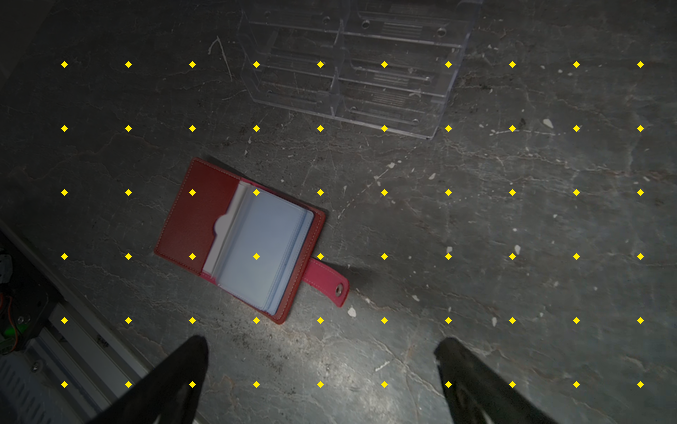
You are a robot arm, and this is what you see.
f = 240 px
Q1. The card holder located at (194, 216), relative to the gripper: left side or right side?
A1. left

